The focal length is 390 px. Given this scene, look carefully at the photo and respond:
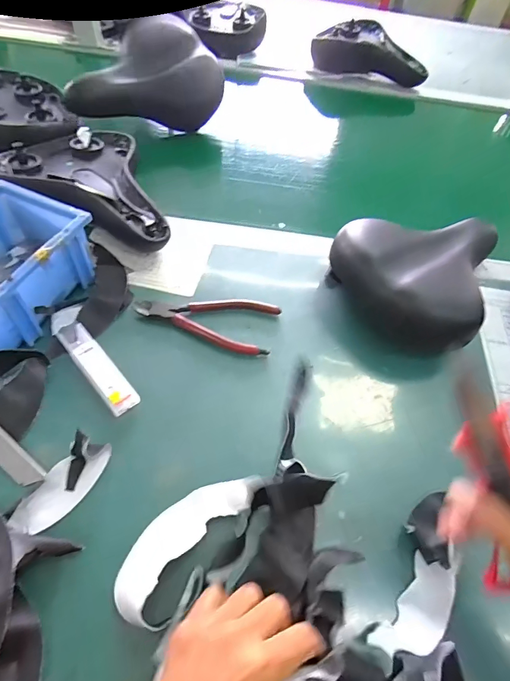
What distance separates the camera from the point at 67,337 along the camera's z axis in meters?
0.393

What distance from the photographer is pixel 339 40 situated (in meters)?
0.836

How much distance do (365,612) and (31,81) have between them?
0.822 m

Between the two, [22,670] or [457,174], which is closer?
[22,670]

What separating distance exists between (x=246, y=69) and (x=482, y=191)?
88.0 cm

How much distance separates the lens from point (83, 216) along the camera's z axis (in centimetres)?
40.1

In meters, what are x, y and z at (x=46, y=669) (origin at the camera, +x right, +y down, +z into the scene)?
(-0.138, 0.217, 0.260)

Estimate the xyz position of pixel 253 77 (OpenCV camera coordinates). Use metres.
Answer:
(-0.003, -0.615, 0.923)

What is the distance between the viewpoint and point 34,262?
364mm

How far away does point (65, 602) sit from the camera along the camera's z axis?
28.1cm

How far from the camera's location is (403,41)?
1030 millimetres

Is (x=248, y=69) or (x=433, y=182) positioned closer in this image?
(x=248, y=69)

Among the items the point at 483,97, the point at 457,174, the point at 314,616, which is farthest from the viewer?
the point at 457,174

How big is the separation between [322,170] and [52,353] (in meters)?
0.503

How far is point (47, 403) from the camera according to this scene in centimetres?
36.4

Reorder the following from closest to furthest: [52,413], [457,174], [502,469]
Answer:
[502,469] → [52,413] → [457,174]

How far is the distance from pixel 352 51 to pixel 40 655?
42.22 inches

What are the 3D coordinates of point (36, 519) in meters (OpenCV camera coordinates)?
(-0.170, 0.139, 0.307)

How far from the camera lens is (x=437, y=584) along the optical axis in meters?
0.307

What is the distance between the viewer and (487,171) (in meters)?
1.230

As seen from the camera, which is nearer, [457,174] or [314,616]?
[314,616]

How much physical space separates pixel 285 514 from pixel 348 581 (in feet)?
0.234

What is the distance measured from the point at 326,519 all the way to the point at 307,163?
21.91 inches
